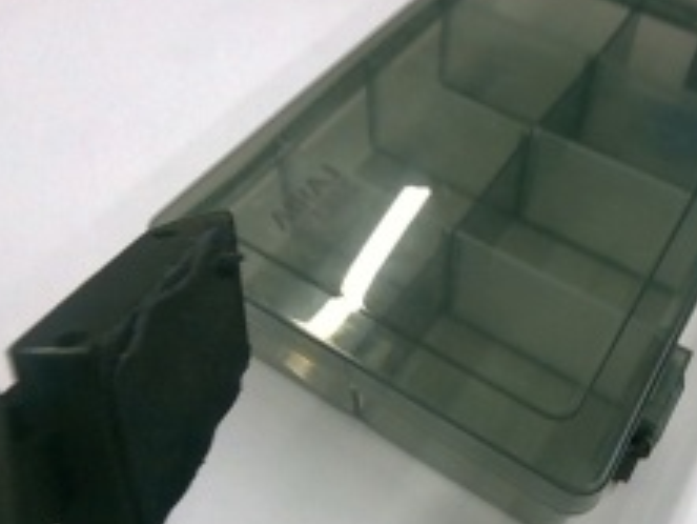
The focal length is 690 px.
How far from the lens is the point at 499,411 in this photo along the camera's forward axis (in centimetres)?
19.7

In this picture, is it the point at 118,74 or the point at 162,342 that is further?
the point at 118,74

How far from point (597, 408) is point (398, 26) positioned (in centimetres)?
14.9

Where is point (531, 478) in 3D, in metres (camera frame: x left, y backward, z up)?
(-0.041, -0.148, -0.048)

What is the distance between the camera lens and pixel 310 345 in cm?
17.4

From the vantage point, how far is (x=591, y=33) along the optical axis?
247 millimetres

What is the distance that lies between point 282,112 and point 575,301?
0.109 metres

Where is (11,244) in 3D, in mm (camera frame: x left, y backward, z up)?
(114, -255, 6)

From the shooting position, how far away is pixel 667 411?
0.540 ft

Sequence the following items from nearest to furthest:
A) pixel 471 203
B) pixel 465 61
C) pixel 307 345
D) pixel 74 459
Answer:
pixel 74 459, pixel 307 345, pixel 471 203, pixel 465 61

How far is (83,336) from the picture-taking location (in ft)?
0.247

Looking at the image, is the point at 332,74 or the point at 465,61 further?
the point at 465,61

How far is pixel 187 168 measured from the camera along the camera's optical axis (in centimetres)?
27.2

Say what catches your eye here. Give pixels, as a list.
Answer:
- box [496,219]

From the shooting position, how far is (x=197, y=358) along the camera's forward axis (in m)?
0.089

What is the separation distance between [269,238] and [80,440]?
0.123m

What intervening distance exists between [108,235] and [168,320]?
0.183 metres

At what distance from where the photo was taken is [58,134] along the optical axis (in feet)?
0.946
